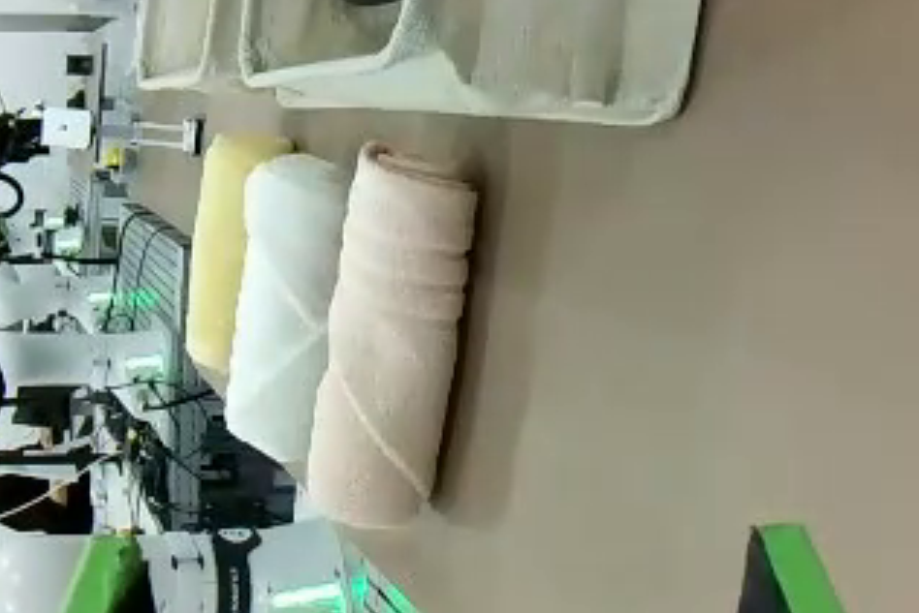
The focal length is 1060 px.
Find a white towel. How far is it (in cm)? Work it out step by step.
Position in the image: (292, 196)
Edges: (273, 456), (298, 155)
Apparent size = sqrt((298 - 273)^2 + (456 - 155)^2) = 302 px
Actual size: about 21.9 cm
Distance = focal length * actual size / apparent size = 1060 * 21.9 / 302 = 76.9 cm
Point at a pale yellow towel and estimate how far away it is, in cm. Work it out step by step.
Position in the image: (207, 300)
Edges: (189, 355), (253, 137)
Apparent size = sqrt((253 - 189)^2 + (355 - 137)^2) = 227 px
Actual size: about 20.6 cm
Distance = focal length * actual size / apparent size = 1060 * 20.6 / 227 = 96.2 cm
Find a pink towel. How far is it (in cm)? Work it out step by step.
Position in the image: (382, 402)
Edges: (362, 523), (419, 161)
Apparent size = sqrt((419 - 362)^2 + (523 - 161)^2) = 366 px
Actual size: about 20.6 cm
Distance = focal length * actual size / apparent size = 1060 * 20.6 / 366 = 59.7 cm
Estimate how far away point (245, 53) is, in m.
0.605
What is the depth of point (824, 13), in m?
0.354
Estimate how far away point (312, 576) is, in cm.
111.5
